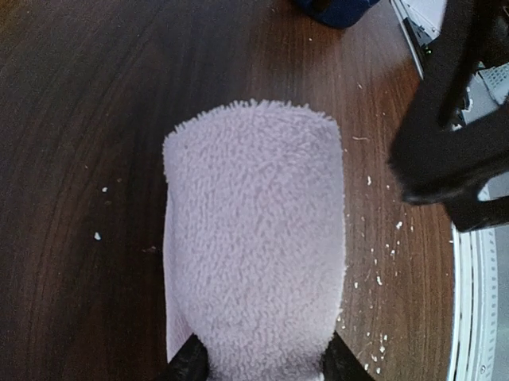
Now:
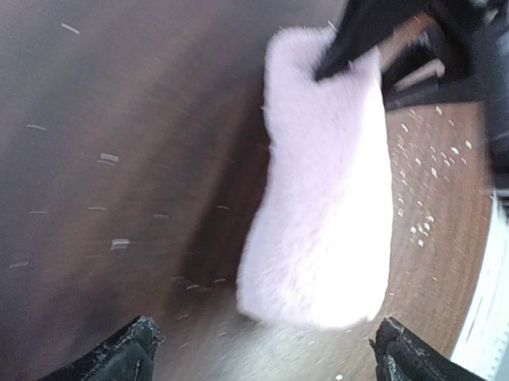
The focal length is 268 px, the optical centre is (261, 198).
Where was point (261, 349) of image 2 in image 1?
out of view
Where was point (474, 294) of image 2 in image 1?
[451, 351]
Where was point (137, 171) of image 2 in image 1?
out of view
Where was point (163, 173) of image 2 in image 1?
out of view
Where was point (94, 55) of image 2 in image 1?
out of view
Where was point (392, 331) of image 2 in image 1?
on the gripper
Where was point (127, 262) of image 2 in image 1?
out of view
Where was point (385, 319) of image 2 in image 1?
on the gripper
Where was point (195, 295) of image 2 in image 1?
out of view
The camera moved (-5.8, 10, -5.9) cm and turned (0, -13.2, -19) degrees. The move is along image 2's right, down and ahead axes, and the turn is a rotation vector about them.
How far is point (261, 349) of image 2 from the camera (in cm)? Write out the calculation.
Same point in image 1: out of view, so can't triangulate
Depth ≈ 14.1 cm
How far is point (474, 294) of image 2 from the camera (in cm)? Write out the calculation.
Same point in image 1: (451, 351)
Lens distortion: too large to triangulate
Depth ≈ 19.6 cm
